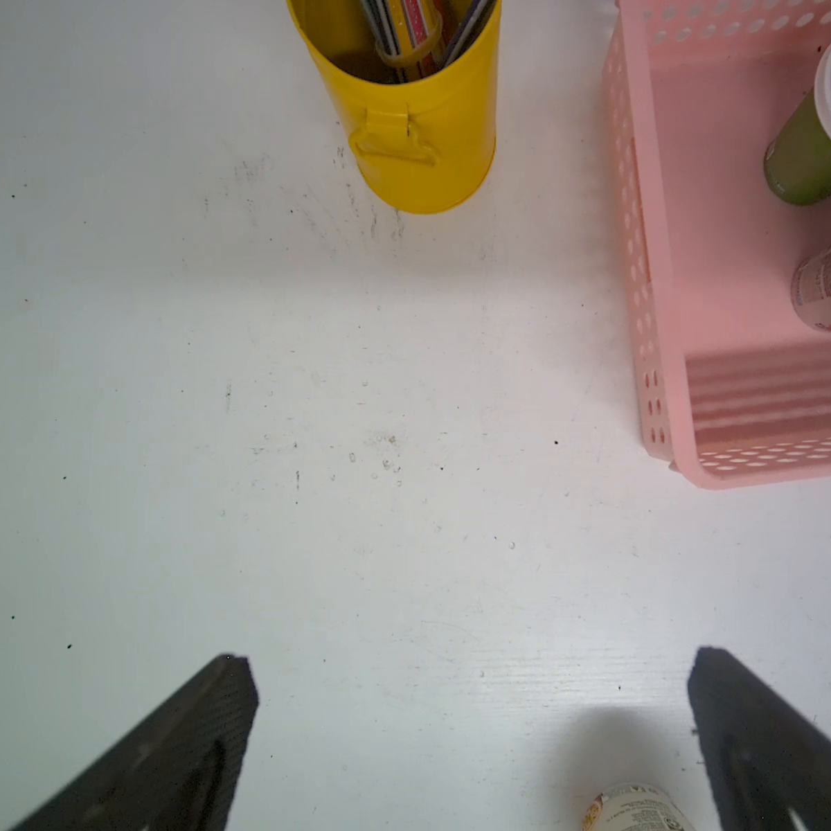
The lateral correction needed for the basket at pixel (769, 399) is to the right.
The lateral correction needed for the yellow pencil cup at pixel (419, 128) is to the left.
From the wrist cam's viewpoint, getting the tool on the yellow pencil cup at pixel (419, 128) means going up.
Counting only the direction the gripper points, the basket at pixel (769, 399) is ahead of the jaw tips by 20.0 centimeters.
